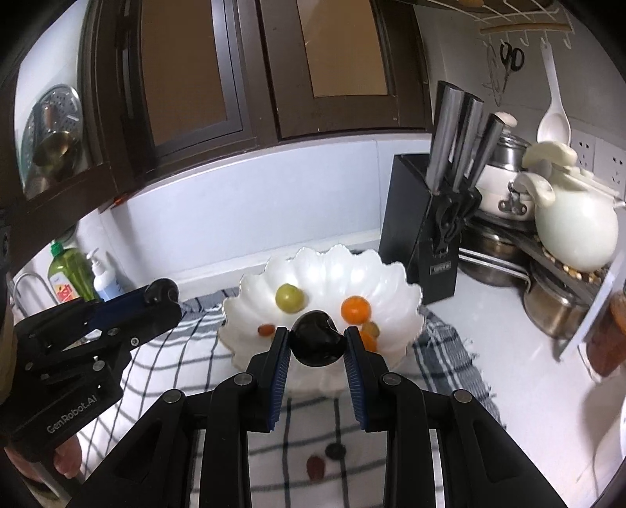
From the lens, the point at column 485, row 267 is about 37.0 cm away.
Looking at the checked woven cloth seen at column 442, row 351 and the white bowl seen at column 395, row 281, the camera sits closer to the checked woven cloth.
When the point at column 264, row 404 and the knife block seen at column 424, row 231 are compared by camera distance, the farther is the knife block seen at column 424, row 231.
The z-distance from the camera to the point at column 357, row 240 is 49.3 cm.
The scene depth at the point at column 297, row 346 is 11.5 cm.
